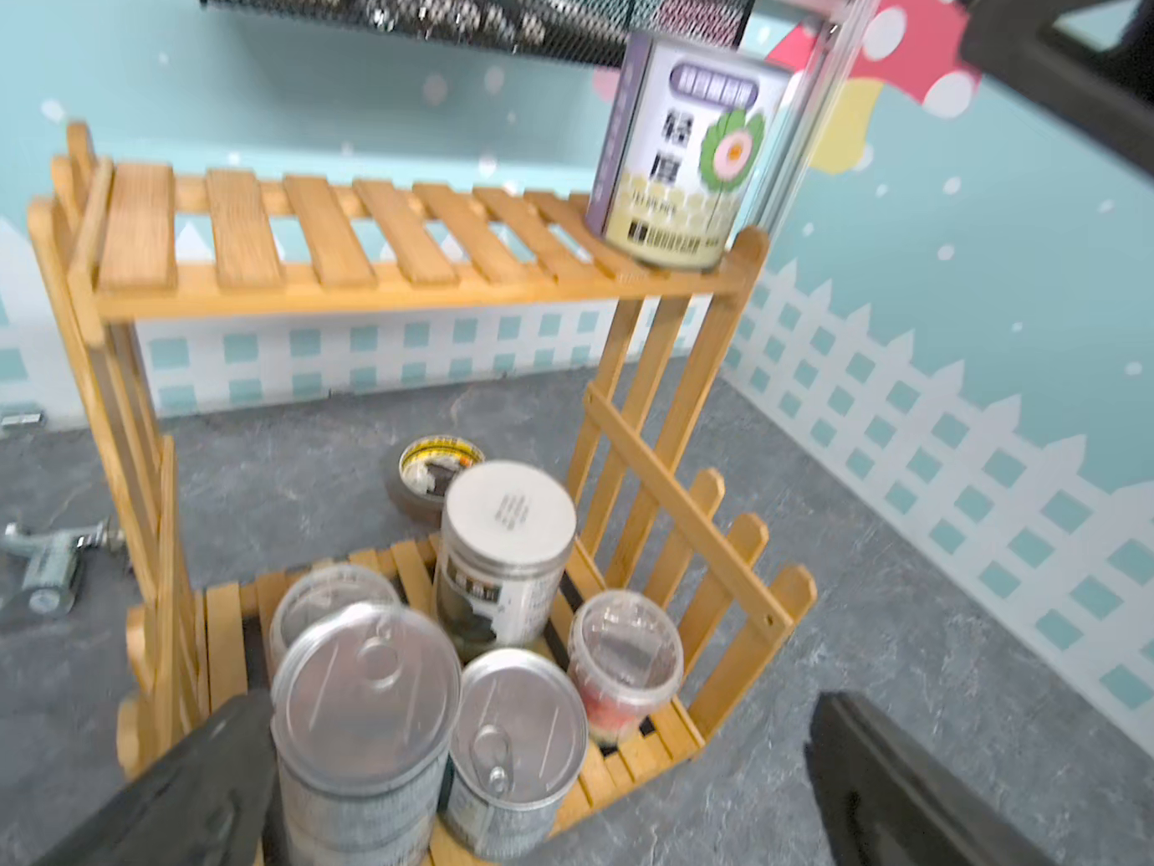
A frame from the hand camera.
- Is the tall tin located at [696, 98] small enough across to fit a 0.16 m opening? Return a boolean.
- true
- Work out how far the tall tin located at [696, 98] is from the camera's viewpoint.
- about 22.8 cm
